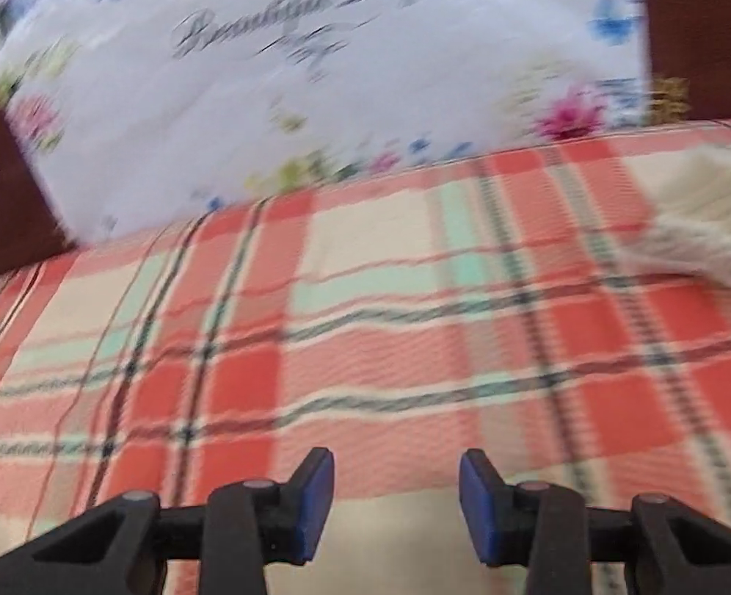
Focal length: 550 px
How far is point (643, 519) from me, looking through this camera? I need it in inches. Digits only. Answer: 3.1
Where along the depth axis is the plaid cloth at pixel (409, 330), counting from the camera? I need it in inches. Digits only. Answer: 9.2
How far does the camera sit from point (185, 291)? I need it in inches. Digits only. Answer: 11.7
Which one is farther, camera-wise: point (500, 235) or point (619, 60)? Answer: point (619, 60)
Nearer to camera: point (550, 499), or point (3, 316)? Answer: point (550, 499)
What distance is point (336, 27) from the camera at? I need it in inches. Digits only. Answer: 12.8
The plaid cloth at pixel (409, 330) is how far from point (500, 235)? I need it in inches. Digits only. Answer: 3.1
